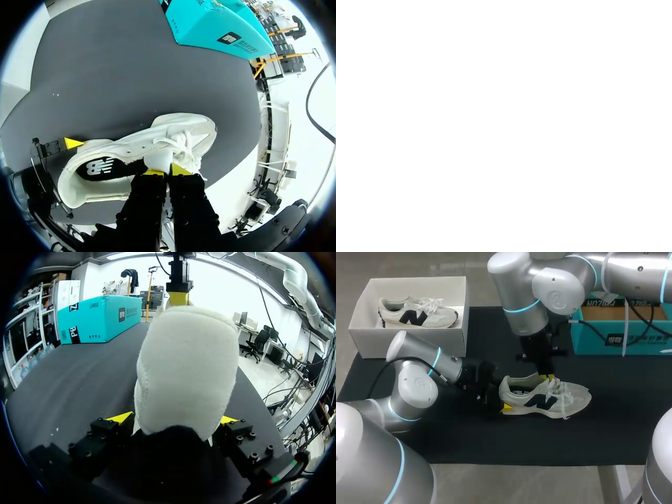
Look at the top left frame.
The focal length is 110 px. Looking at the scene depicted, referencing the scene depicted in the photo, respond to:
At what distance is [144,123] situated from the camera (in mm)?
209

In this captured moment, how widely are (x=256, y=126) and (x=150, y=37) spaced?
51.8cm

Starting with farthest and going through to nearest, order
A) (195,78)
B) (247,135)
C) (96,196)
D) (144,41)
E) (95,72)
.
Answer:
(247,135) > (195,78) > (144,41) > (95,72) > (96,196)

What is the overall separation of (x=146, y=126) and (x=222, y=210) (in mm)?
2553

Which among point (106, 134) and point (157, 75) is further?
point (157, 75)

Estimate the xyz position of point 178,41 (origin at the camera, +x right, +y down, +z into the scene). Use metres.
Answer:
(0.024, -0.198, 0.216)

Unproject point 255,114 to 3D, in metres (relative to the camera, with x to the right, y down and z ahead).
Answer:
(0.371, -0.039, 0.370)

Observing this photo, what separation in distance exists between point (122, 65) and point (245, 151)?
0.487 metres

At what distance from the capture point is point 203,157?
0.267 meters

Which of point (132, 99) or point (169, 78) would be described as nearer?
point (132, 99)

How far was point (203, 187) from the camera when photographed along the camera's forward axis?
0.074 meters

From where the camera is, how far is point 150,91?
8.26 inches

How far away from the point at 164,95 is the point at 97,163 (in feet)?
0.576

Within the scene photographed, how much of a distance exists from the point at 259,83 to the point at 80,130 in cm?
232.2

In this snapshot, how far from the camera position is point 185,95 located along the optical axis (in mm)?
239

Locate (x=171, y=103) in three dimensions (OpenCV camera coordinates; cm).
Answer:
(0.6, -4.1, 22.8)

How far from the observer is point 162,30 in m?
0.209

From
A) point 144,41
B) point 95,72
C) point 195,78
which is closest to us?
point 95,72

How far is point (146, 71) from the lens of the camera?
0.670ft

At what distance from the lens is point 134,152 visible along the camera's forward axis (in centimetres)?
11.2

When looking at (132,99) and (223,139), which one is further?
(223,139)

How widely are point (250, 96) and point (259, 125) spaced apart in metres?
0.163

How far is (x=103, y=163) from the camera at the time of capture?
0.479ft
